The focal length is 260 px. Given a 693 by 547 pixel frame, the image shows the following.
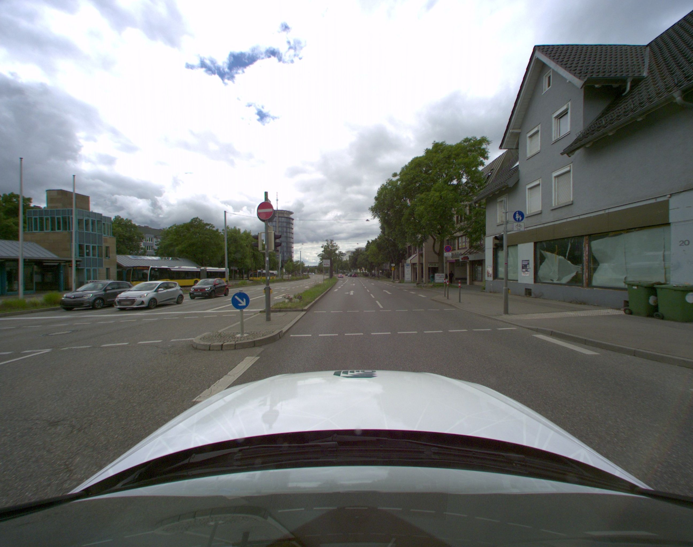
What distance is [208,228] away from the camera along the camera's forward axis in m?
53.3

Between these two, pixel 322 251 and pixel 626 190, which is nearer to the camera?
pixel 626 190

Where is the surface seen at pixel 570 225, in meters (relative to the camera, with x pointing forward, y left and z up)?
(11.12, -9.41, 1.97)

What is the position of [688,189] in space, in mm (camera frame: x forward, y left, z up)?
(7188, -9346, 2250)

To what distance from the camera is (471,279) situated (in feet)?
99.6

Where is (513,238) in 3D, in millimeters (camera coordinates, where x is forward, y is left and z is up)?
(15009, -9404, 1939)

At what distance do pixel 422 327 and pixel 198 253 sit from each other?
5353 cm

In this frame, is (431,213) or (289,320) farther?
(431,213)

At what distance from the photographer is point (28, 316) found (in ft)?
40.4

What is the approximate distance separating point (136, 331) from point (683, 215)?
15864 millimetres

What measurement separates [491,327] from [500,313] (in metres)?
2.46

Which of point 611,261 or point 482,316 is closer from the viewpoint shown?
point 482,316

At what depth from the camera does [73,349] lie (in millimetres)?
5634

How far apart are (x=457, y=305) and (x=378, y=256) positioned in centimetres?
4975

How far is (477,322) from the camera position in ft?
26.2

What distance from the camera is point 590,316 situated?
779 cm

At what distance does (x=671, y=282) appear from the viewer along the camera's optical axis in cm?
724

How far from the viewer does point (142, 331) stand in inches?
292

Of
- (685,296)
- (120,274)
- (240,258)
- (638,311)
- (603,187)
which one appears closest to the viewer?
(685,296)

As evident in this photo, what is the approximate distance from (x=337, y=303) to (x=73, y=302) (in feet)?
45.1

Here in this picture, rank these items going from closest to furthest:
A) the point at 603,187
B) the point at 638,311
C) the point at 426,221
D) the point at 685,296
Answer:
the point at 685,296
the point at 638,311
the point at 603,187
the point at 426,221

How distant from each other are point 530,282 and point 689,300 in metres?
6.70

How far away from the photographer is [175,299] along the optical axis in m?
15.9
